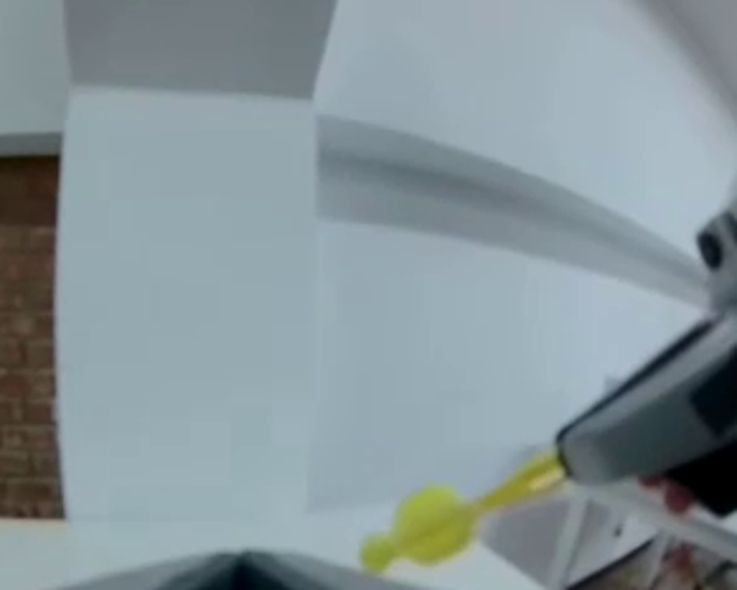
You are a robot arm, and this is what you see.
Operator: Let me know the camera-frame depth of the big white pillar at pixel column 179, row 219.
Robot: I'd say 52.0 cm.
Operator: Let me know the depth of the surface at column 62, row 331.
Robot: I'd say 42.5 cm.
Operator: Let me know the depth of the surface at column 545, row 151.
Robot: I'd say 98.9 cm.
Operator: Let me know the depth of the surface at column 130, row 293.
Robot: I'd say 47.8 cm.
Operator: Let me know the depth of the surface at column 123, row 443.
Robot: I'd say 45.3 cm.
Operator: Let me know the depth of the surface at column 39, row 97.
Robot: I'd say 45.9 cm.
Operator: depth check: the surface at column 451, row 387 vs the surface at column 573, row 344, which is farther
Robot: The surface at column 573, row 344 is the more distant one.
